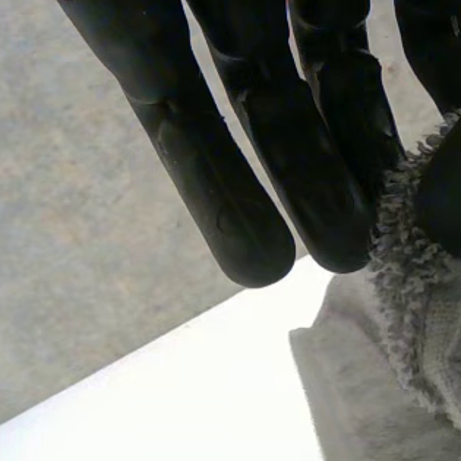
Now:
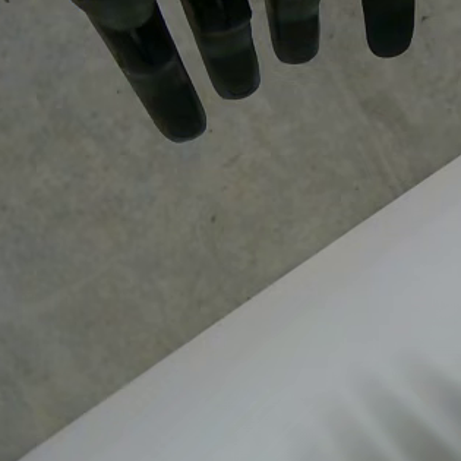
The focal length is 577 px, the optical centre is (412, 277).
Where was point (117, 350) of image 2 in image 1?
[64, 349]
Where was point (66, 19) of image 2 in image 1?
[46, 8]
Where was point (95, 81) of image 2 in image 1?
[71, 73]
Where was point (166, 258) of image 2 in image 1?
[125, 259]
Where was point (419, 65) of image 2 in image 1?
[404, 90]
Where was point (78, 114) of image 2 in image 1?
[48, 105]
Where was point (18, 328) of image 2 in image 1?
out of view
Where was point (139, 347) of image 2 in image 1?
[88, 348]
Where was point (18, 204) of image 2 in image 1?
out of view
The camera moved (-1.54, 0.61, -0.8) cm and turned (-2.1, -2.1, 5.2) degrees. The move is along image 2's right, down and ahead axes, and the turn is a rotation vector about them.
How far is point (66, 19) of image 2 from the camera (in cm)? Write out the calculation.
Match in image 1: (46, 8)
Lens distortion: too large to triangulate
Estimated depth ≈ 56.1 cm
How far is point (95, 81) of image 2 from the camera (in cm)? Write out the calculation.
Match in image 1: (71, 73)
Lens distortion: too large to triangulate
Estimated depth ≈ 58.0 cm
